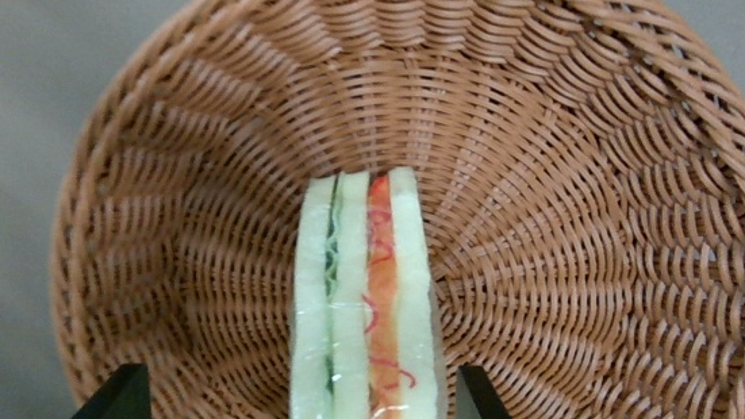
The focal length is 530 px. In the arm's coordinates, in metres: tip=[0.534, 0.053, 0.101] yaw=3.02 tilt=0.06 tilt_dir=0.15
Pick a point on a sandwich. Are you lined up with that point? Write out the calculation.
Sandwich: pixel (361, 348)
Going straight down, the gripper lands at: (314, 342)
Offset right in the image ≈ 0.016 m
Offset up in the image ≈ -0.001 m
Image right, in the arm's axes = (cos(yaw), sin(yaw)) = (cos(3.02), sin(3.02)) = (-0.993, 0.121)
Image up, in the arm's axes = (-sin(yaw), cos(yaw)) = (-0.121, -0.993)
Move = offset right · image right + offset up · image up = 0.016 · (-0.993, 0.121) + (-0.001) · (-0.121, -0.993) = (-0.016, 0.003) m
Target = tip + move = (0.534, 0.053) + (-0.016, 0.003) = (0.518, 0.056) m
Distance to move = √((-0.016)² + 0.003²) = 0.016 m
Lined up (within 0.02 m)? 0.016 < 0.02, so yes
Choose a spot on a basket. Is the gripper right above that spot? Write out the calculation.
Basket: pixel (559, 145)
Going straight down, the gripper lands at: (314, 342)
Offset right in the image ≈ 0.102 m
Offset up in the image ≈ 0.065 m
Image right, in the arm's axes = (cos(yaw), sin(yaw)) = (cos(3.02), sin(3.02)) = (-0.993, 0.121)
Image up, in the arm's axes = (-sin(yaw), cos(yaw)) = (-0.121, -0.993)
Move = offset right · image right + offset up · image up = 0.102 · (-0.993, 0.121) + 0.065 · (-0.121, -0.993) = (-0.109, -0.052) m
Target = tip + move = (0.534, 0.053) + (-0.109, -0.052) = (0.425, 0.001) m
Distance to move = √((-0.109)² + (-0.052)²) = 0.121 m
Lined up (within 0.02 m)? 0.121 ≥ 0.02, so no
